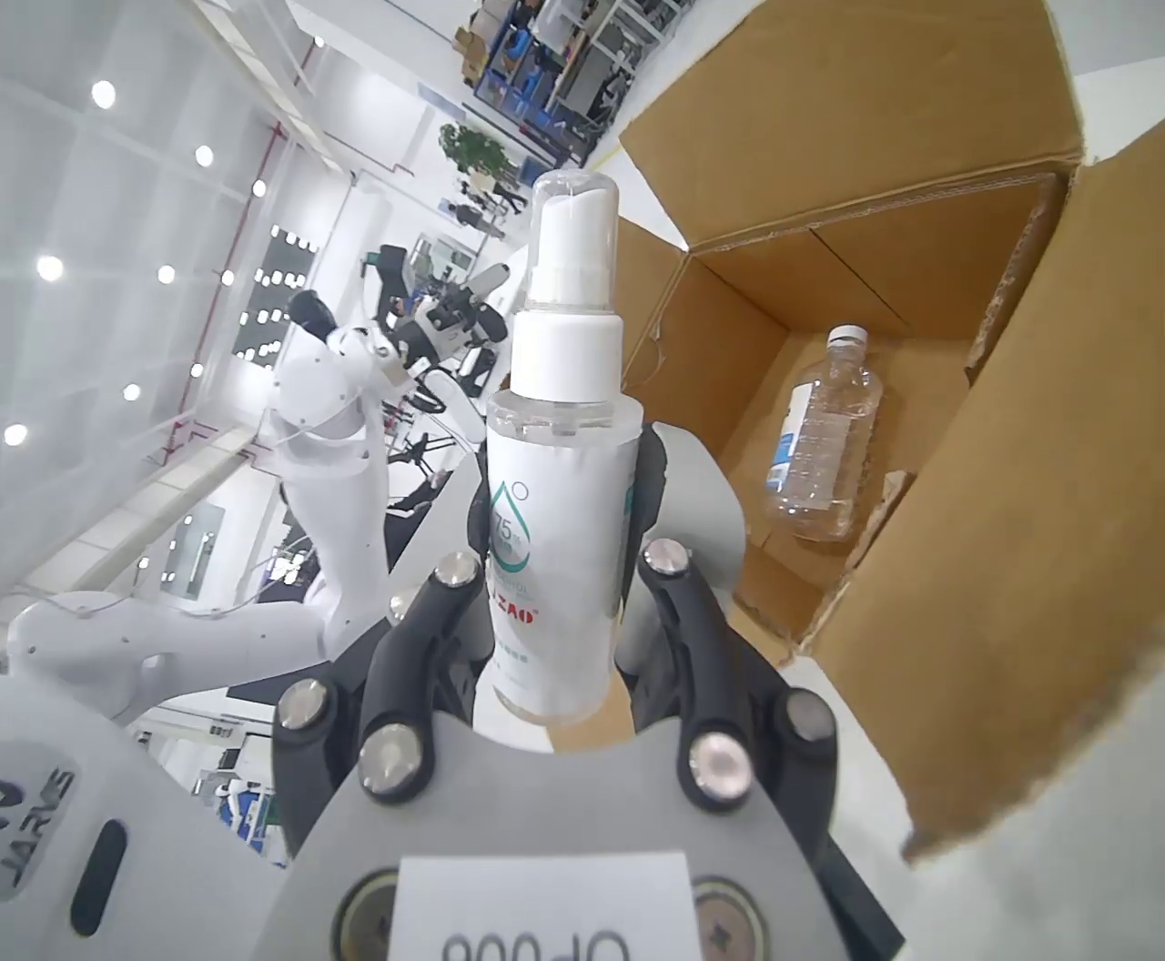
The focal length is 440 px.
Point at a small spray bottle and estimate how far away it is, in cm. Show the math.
Position in the image: (564, 431)
Endpoints: (487, 447), (636, 447)
Span in pixels = 636 − 487 = 149 px
Real span ≈ 3.5 cm
Depth = focal length × real span / span in pixels = 440 × 3.5 / 149 = 10.3 cm
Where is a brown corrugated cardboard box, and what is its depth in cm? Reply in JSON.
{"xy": [876, 165], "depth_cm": 20.3}
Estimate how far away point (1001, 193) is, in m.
0.17
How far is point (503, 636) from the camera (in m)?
0.12
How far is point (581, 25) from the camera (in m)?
4.15
